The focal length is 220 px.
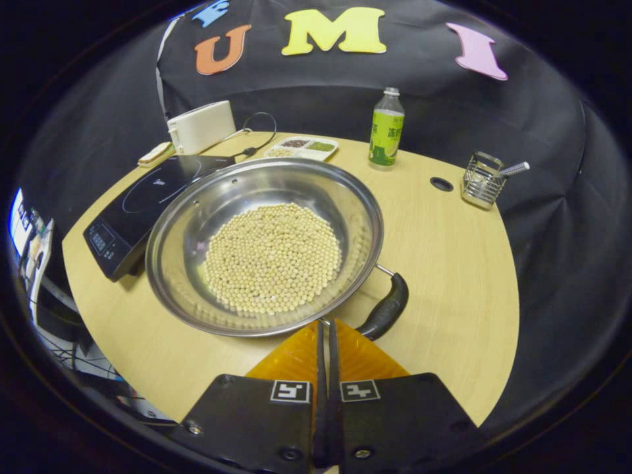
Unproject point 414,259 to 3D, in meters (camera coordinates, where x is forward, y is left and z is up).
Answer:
(0.263, -0.133, -0.034)

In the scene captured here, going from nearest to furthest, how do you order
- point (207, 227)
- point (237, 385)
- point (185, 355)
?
point (237, 385) → point (185, 355) → point (207, 227)

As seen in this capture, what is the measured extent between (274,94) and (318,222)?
66.9cm

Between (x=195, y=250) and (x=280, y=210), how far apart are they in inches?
5.21

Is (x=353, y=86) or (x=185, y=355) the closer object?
(x=185, y=355)

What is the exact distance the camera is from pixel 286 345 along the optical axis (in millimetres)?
112

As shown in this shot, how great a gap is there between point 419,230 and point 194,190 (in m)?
0.338

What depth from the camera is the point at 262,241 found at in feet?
0.868

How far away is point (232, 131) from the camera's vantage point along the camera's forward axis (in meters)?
0.635

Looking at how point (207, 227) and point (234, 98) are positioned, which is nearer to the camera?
point (207, 227)

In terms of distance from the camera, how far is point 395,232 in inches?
11.84

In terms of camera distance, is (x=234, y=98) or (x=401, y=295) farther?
(x=234, y=98)

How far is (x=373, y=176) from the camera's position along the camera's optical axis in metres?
0.416

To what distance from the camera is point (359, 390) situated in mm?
61

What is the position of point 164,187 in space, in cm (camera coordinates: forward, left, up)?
(33.4, 30.5, 11.5)

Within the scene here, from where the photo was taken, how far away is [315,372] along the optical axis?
8.2 centimetres

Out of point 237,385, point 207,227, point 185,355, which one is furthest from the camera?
point 207,227

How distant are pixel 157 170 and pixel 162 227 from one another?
0.318 meters

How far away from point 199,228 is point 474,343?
0.395m

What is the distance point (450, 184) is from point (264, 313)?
466mm

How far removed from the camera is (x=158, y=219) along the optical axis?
0.699ft

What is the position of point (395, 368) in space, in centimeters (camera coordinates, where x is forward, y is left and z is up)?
(8.1, -4.0, -7.5)

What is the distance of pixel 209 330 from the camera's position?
5.15 inches
